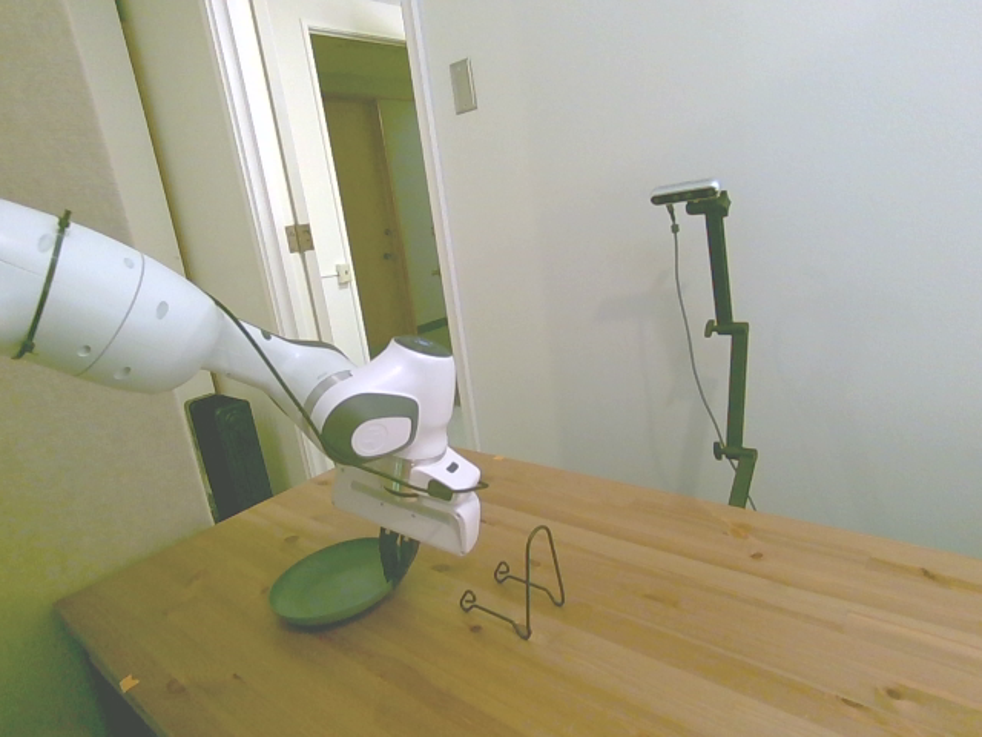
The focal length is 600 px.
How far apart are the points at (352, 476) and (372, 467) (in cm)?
3.2
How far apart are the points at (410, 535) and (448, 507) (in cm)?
8.9
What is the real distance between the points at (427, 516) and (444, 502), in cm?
4.2
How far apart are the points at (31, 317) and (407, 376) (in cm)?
33.1
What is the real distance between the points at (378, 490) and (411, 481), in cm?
7.7
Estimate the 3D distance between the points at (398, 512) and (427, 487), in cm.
7.6
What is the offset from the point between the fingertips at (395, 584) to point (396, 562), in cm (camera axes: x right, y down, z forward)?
0.6, -3.7, -2.6
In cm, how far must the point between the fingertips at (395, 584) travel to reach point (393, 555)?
5.6
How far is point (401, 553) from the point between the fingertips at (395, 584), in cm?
6.3
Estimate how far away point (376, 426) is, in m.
0.62
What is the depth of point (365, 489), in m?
0.76
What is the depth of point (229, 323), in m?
0.59
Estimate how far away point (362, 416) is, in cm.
60.5
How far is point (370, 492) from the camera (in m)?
0.76
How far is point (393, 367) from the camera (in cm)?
64.4
